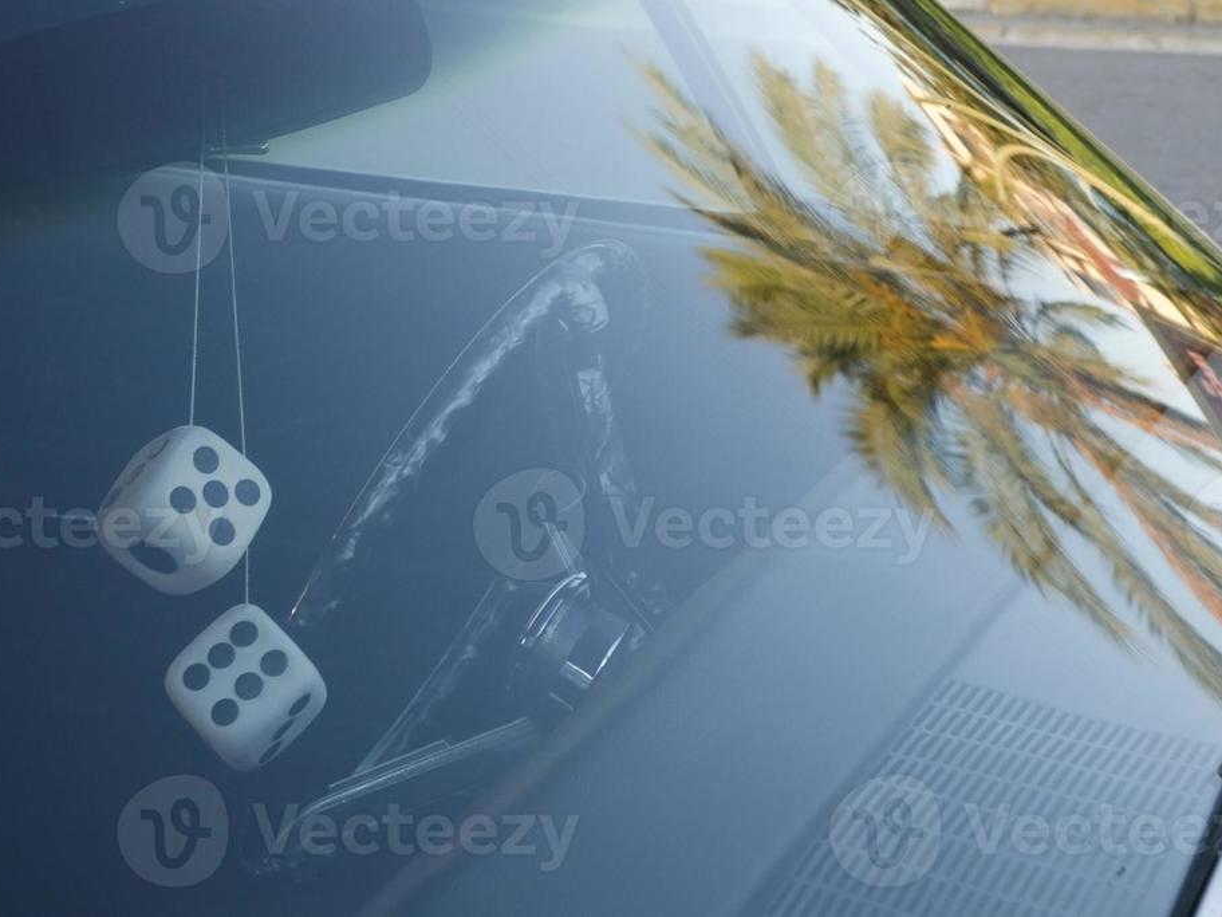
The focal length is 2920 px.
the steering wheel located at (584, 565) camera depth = 5 ft
